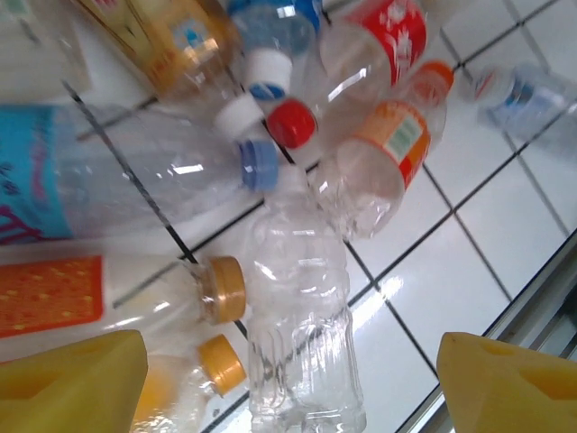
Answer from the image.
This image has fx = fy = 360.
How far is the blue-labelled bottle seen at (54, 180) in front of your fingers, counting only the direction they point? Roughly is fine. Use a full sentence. Along where the gripper points, the separation between its tips and the blue-labelled bottle seen at (54, 180) is 80 millimeters.
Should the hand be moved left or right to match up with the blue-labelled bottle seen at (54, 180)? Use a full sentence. Relative to the end effector, the blue-labelled bottle seen at (54, 180) falls on the left.
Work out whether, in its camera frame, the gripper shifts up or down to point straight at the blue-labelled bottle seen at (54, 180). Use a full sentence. Pointing the TCP at the blue-labelled bottle seen at (54, 180) means moving it in the image up.
